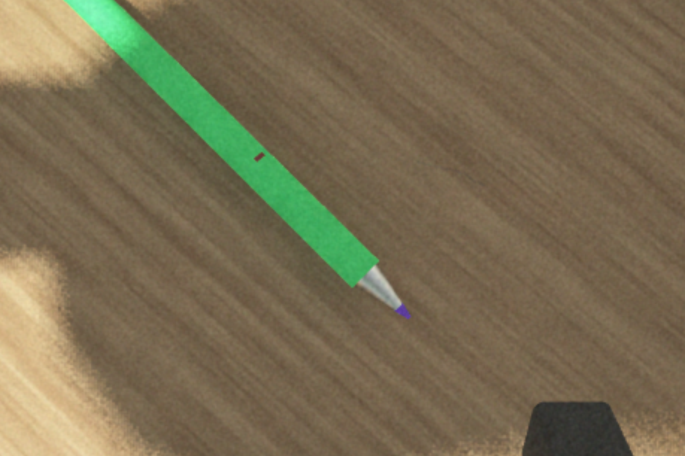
How far does the TCP still need to travel forward to reach the level of the pen?

That'd be 3.8 in.

Pixel 70,426 - right of the hand or not?

No.

distance from fingertips to pixel 666,114?

5.9 in.

Along the viewing direction, how far away is pixel 70,426?

Roughly 7.7 in from the viewpoint.

Are the gripper and pixel 382,40 aligned to within 0.8 in?

No.

